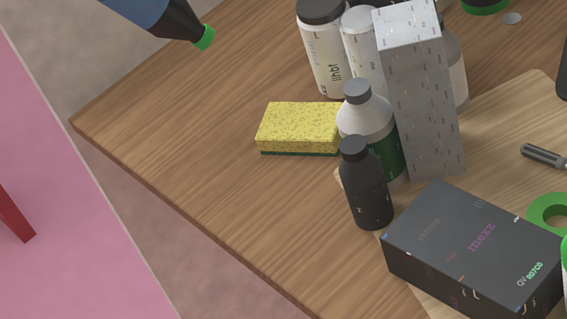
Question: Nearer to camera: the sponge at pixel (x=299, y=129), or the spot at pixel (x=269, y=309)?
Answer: The sponge at pixel (x=299, y=129)

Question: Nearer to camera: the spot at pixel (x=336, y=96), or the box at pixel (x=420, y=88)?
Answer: The box at pixel (x=420, y=88)

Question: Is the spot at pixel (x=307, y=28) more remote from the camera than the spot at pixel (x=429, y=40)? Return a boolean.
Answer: True

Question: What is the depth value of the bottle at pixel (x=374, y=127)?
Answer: Around 1006 mm

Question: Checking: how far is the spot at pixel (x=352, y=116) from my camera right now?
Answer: Around 1007 mm

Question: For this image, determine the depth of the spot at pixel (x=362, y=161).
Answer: Around 976 mm

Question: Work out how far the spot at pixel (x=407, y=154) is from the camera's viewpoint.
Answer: Around 1038 mm

